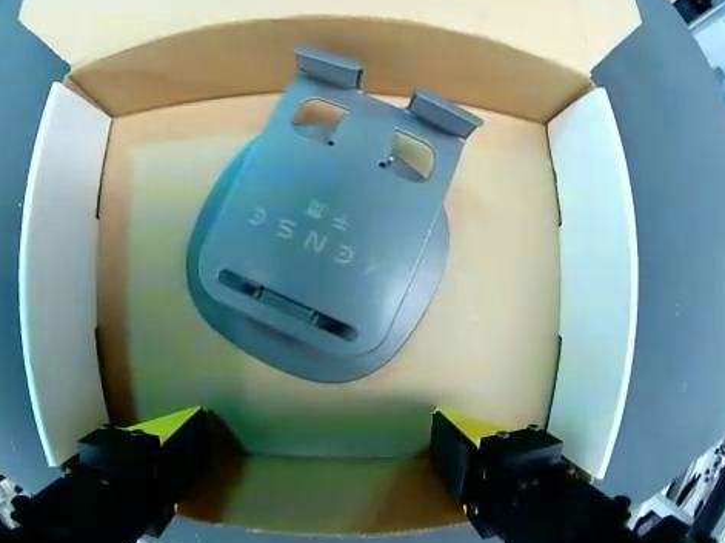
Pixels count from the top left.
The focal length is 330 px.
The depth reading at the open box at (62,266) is 81 mm.
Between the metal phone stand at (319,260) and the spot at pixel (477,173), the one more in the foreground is the metal phone stand at (319,260).
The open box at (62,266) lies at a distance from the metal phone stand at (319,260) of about 97 mm.
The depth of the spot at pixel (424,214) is 93 mm.
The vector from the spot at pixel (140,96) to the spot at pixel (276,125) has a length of 65 mm.
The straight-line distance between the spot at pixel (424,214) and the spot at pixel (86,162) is 130 mm.
